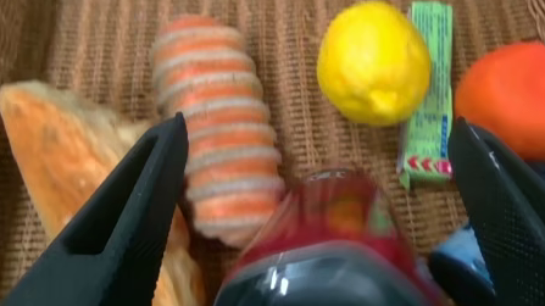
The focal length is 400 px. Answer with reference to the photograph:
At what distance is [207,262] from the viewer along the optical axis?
226mm

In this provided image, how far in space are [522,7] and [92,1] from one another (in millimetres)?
335

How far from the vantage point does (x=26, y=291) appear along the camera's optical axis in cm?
7.4

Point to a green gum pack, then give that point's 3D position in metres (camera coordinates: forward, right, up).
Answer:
(426, 93), at (0.223, 0.088, 0.034)

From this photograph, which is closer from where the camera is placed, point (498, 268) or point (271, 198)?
point (498, 268)

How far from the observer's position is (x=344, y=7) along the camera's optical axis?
0.30 m

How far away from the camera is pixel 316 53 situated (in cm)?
28.7

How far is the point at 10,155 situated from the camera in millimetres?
256

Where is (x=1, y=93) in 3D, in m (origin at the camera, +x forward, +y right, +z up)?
(0.210, -0.140, 0.031)

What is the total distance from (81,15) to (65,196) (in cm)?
16.7

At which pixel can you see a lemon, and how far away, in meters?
(374, 62), 0.208 meters

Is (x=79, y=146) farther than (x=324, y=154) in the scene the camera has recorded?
No

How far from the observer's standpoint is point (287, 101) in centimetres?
27.2

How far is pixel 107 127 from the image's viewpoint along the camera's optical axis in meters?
0.19

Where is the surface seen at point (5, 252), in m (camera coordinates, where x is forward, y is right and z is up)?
(0.235, -0.155, -0.058)

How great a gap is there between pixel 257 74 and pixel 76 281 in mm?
220

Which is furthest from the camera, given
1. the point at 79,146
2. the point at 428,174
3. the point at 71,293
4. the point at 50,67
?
the point at 50,67

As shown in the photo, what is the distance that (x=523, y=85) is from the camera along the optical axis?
0.695ft

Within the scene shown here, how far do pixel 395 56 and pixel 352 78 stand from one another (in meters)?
0.03

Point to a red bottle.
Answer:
(351, 232)
